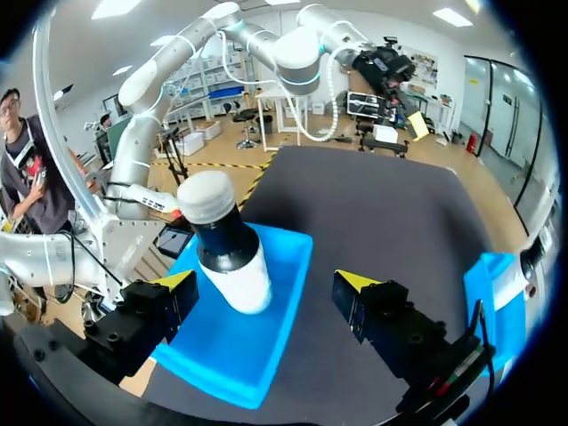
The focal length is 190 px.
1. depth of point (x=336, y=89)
317.8cm
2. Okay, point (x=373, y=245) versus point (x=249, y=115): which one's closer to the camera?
Point (x=373, y=245)
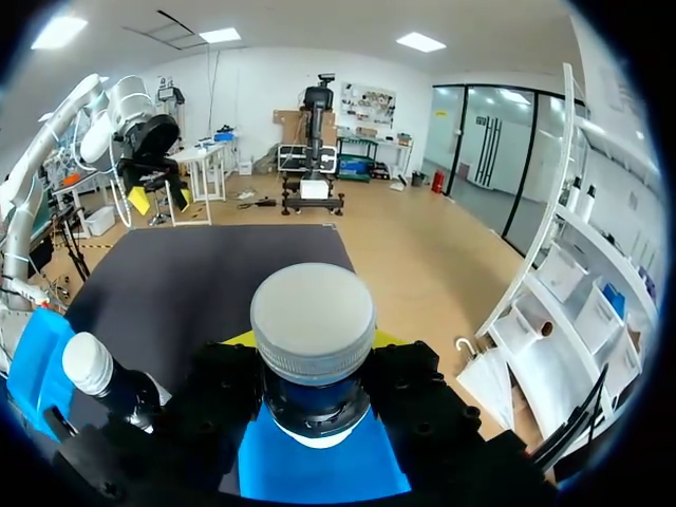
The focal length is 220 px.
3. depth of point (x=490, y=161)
254.9cm
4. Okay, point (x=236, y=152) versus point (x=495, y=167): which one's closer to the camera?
Point (x=495, y=167)
